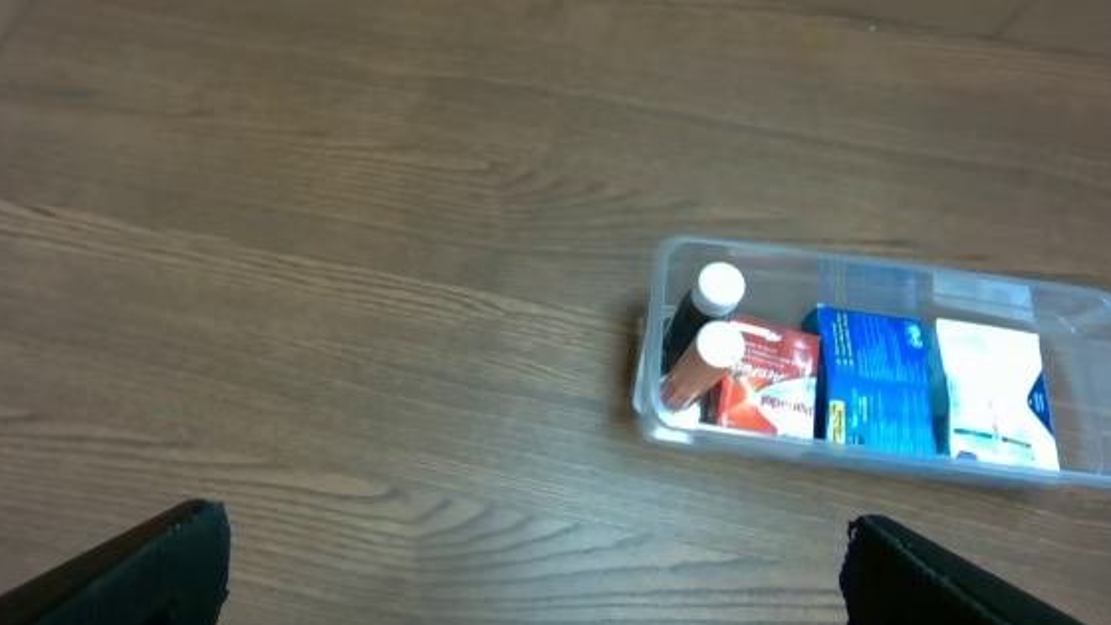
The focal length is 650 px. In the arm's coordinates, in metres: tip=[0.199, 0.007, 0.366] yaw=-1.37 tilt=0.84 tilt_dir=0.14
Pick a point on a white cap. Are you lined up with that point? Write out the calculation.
White cap: pixel (719, 288)
Where the gripper would land if lowered vertically: (496, 562)
Error right in the picture ≈ 0.132 m
Error up in the picture ≈ 0.158 m
Picture right, in the arm's axes = (cos(yaw), sin(yaw)) = (cos(-1.37), sin(-1.37)) = (0.199, -0.980)
Picture up, in the arm's axes = (-sin(yaw), cos(yaw)) = (0.980, 0.199)
Move = error right × picture right + error up × picture up = 0.132 × (0.199, -0.980) + 0.158 × (0.980, 0.199) = (0.181, -0.098) m
New position = tip + move = (0.199, 0.007) + (0.181, -0.098) = (0.380, -0.091) m
Length of the move = √(0.181² + (-0.098)²) = 0.206 m
Lined up (within 0.02 m)? 0.206 ≥ 0.02, so no
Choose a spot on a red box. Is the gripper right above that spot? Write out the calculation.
Red box: pixel (766, 399)
Where the gripper would land if lowered vertically: (496, 562)
Error right in the picture ≈ 0.190 m
Error up in the picture ≈ 0.109 m
Picture right, in the arm's axes = (cos(yaw), sin(yaw)) = (cos(-1.37), sin(-1.37)) = (0.199, -0.980)
Picture up, in the arm's axes = (-sin(yaw), cos(yaw)) = (0.980, 0.199)
Move = error right × picture right + error up × picture up = 0.190 × (0.199, -0.980) + 0.109 × (0.980, 0.199) = (0.145, -0.165) m
New position = tip + move = (0.199, 0.007) + (0.145, -0.165) = (0.344, -0.158) m
Length of the move = √(0.145² + (-0.165)²) = 0.220 m
Lined up (within 0.02 m)? 0.220 ≥ 0.02, so no
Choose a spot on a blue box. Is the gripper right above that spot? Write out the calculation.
Blue box: pixel (873, 372)
Where the gripper would land if lowered vertically: (496, 562)
Error right in the picture ≈ 0.271 m
Error up in the picture ≈ 0.130 m
Picture right, in the arm's axes = (cos(yaw), sin(yaw)) = (cos(-1.37), sin(-1.37)) = (0.199, -0.980)
Picture up, in the arm's axes = (-sin(yaw), cos(yaw)) = (0.980, 0.199)
Move = error right × picture right + error up × picture up = 0.271 × (0.199, -0.980) + 0.130 × (0.980, 0.199) = (0.181, -0.240) m
New position = tip + move = (0.199, 0.007) + (0.181, -0.240) = (0.380, -0.233) m
Length of the move = √(0.181² + (-0.240)²) = 0.301 m
Lined up (within 0.02 m)? 0.301 ≥ 0.02, so no
